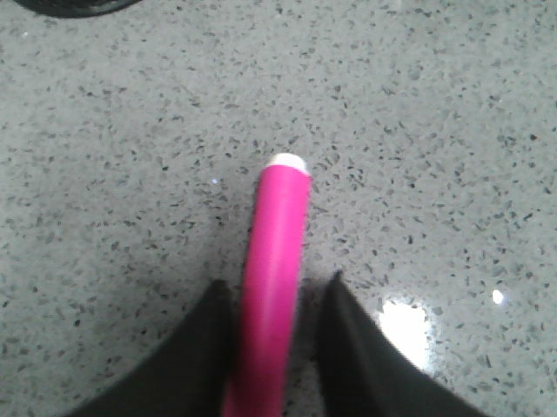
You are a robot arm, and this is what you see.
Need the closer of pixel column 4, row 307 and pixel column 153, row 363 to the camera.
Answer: Pixel column 153, row 363, I think.
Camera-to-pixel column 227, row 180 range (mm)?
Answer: Depth: 144 mm.
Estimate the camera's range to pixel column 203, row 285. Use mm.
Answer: 132 mm or so.
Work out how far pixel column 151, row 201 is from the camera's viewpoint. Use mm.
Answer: 142 mm from the camera.
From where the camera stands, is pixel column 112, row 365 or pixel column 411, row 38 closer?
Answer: Closer: pixel column 112, row 365
